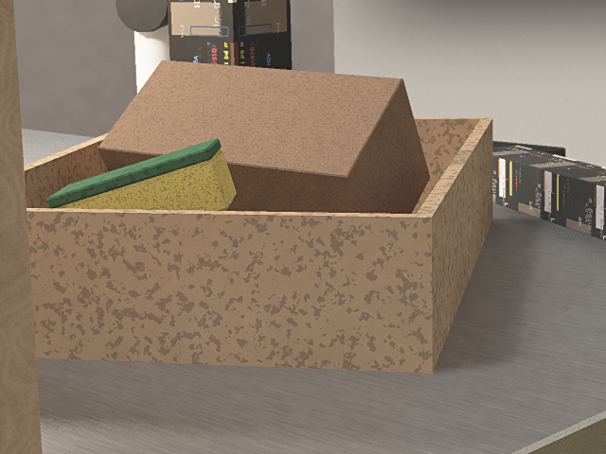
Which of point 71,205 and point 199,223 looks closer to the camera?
point 199,223

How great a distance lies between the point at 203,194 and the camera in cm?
71.4

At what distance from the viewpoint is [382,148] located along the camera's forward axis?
32.68 inches

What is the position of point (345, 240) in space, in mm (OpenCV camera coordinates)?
(20, 6, 660)

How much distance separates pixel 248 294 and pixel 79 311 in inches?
3.44

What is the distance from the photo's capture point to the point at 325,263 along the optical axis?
0.664m

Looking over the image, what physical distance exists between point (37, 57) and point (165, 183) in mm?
4204

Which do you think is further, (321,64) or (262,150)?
(321,64)

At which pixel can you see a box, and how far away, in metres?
[282,135], 0.835 metres

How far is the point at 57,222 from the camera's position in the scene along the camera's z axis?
2.257 feet

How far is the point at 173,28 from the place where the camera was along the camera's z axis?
1129mm

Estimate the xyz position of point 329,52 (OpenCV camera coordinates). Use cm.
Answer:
(12.1, -78.6, 631.9)

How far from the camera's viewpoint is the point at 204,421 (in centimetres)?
60.4

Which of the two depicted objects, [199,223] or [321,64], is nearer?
[199,223]

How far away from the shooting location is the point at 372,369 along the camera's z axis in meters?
0.669

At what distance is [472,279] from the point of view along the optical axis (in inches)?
33.34

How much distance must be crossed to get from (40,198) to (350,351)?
260mm

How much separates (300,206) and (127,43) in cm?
444.0
